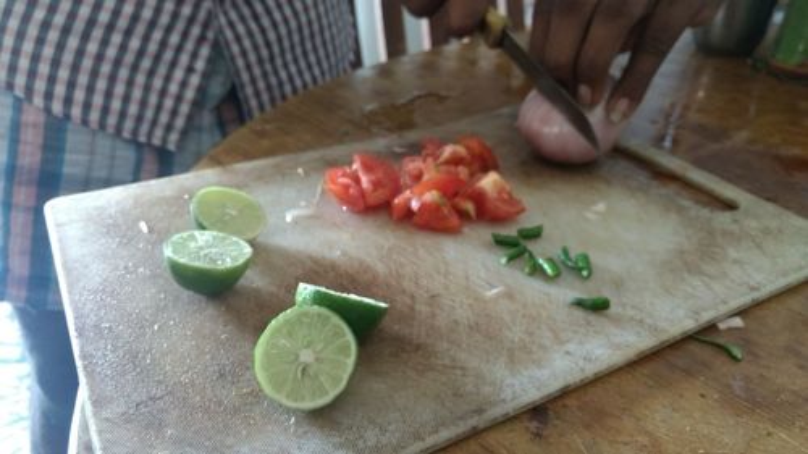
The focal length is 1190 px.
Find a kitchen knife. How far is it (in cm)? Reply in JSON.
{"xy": [537, 75], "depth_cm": 68.5}
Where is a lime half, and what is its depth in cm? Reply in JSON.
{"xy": [304, 357], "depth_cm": 52.1}
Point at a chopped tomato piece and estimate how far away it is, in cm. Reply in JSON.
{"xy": [493, 197], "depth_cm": 65.2}
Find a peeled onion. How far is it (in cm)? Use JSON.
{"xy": [563, 131], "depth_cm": 69.5}
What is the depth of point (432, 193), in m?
0.646
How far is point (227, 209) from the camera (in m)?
0.618
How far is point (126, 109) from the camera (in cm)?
69.8
